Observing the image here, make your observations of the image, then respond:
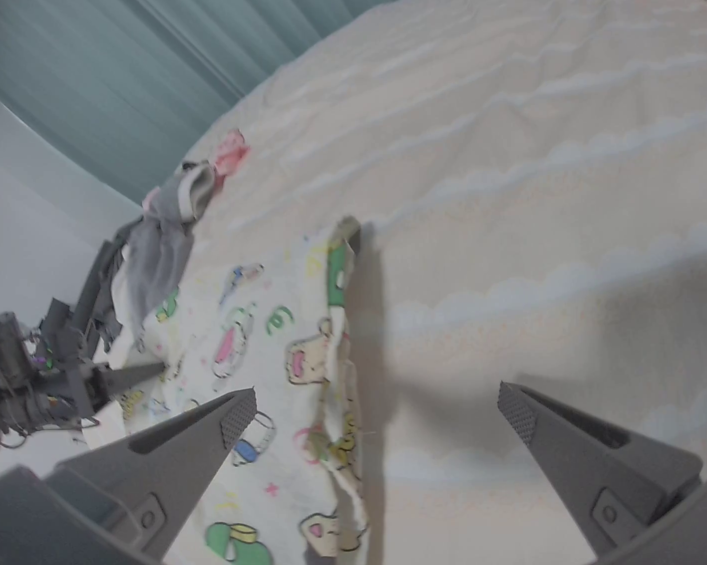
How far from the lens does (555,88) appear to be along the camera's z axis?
0.133 m

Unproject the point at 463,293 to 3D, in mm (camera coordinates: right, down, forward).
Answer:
(57, 7, 127)

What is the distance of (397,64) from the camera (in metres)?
0.284

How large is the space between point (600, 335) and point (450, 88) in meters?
0.244

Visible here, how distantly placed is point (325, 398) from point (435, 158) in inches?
6.81

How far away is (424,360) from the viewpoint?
0.126 meters

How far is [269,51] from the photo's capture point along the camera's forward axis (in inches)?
39.15

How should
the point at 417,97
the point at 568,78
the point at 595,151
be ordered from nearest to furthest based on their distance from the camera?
the point at 595,151
the point at 568,78
the point at 417,97

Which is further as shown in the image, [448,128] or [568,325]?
[448,128]

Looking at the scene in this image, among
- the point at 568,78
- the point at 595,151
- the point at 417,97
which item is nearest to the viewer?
the point at 595,151

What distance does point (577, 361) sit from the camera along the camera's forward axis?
8.6 centimetres

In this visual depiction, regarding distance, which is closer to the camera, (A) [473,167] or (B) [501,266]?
(B) [501,266]

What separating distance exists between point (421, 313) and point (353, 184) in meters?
0.132

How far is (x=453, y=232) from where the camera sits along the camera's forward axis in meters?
0.142

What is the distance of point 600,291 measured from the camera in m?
0.089

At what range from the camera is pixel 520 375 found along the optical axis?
0.099m

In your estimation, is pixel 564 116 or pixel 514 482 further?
pixel 564 116

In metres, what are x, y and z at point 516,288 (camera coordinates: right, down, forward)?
(0.080, 0.004, 0.113)

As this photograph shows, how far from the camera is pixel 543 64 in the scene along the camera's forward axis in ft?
0.482

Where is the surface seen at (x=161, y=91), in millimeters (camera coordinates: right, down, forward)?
(-1202, -1130, 1108)

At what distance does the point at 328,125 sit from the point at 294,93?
32.5 cm

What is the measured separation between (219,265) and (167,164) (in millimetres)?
2072

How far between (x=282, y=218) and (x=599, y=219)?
0.255m
